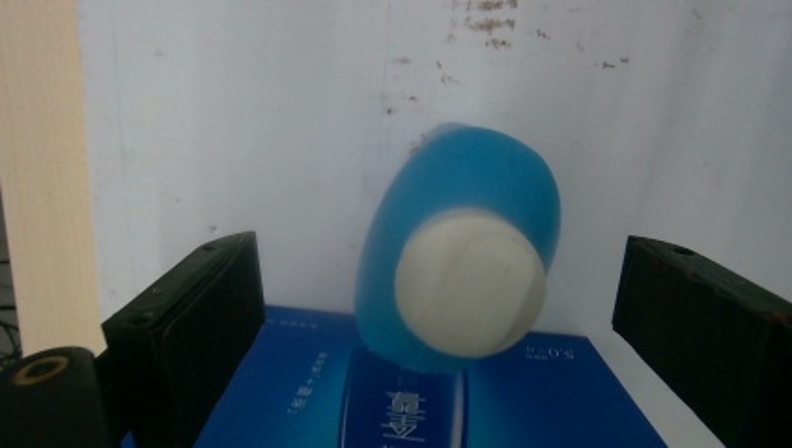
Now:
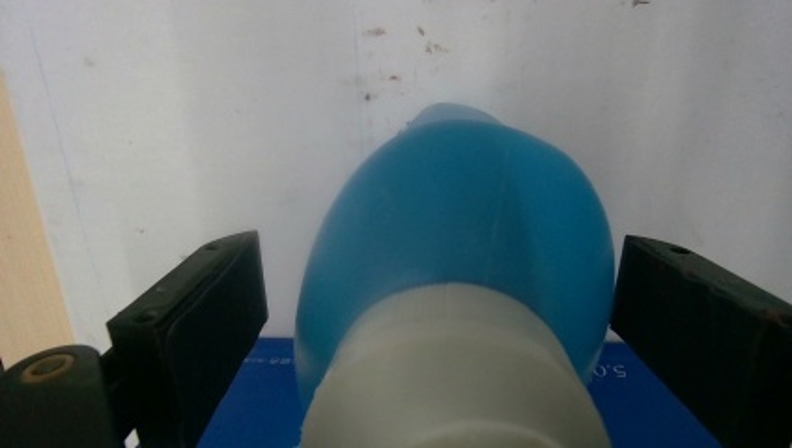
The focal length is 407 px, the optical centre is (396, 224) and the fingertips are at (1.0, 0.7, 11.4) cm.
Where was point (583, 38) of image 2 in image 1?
[565, 87]
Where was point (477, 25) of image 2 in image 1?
[483, 66]
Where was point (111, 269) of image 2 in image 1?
[143, 232]
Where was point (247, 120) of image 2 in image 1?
[285, 117]
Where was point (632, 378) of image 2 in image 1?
[580, 360]
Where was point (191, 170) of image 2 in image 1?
[231, 153]
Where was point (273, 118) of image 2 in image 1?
[307, 118]
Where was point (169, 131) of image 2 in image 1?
[217, 118]
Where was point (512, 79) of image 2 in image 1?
[507, 111]
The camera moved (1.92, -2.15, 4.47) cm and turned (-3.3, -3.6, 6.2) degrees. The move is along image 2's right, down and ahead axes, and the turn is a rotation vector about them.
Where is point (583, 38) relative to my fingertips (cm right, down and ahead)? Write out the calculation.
Same point in image 1: (565, 87)
Lens distortion: small
With the camera's turn undone = (565, 87) rotated by (3.3, 3.6, -6.2) degrees = (582, 36)
Disparity in y = 36 - 38 = -2 px, too small to triangulate
Depth by eye: about 20.9 cm
Right of the camera: about 9.7 cm
Down from the camera: about -9.7 cm
Offset = (right, down, depth) - fingertips = (9.7, -9.7, 20.9) - (1.0, 0.7, 11.4) = (8.7, -10.4, 9.5) cm
Would closing now pinch that exact spot? no
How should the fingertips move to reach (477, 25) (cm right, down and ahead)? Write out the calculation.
Same point in image 1: (483, 66)
Lens distortion: small
With the camera's turn undone = (483, 66) rotated by (3.3, 3.6, -6.2) degrees = (493, 26)
Disparity in x = 493 - 477 = 16 px
Pixels from centre = 493 - 396 = 97 px
Depth = (focal length * move right - pixels from centre * move ahead) / disparity = (407 * 1.92 - 97 * 4.47) / 16 = (781.44 - 433.59) / 16 = 347.85 / 16 = 21.7 cm
Right of the camera = (x - centre x) * depth / focal length = (477 - 396) * 21.7 / 407 = 4.3 cm
Down from the camera = (y - centre y) * depth / focal length = (25 - 224) * 21.7 / 407 = -10.6 cm
Offset = (right, down, depth) - fingertips = (4.3, -10.6, 21.7) - (1.0, 0.7, 11.4) = (3.3, -11.3, 10.3) cm
Would closing now pinch that exact spot? no
